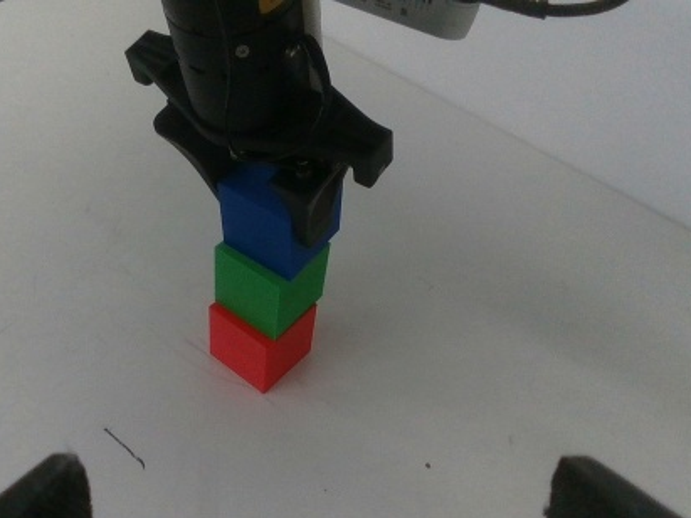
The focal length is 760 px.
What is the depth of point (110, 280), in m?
0.552
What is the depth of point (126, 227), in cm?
58.9
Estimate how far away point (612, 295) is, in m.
0.583
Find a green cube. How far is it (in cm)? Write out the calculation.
Position in the image: (268, 300)
Edge pixels: (216, 289), (322, 293)
Size in the image = √((322 - 216)² + (293 - 289)²) = 106 px
Physical size ≈ 6.5 cm
Distance from the camera = focal length × physical size / size in the image = 760 × 6.5 / 106 = 46.6 cm
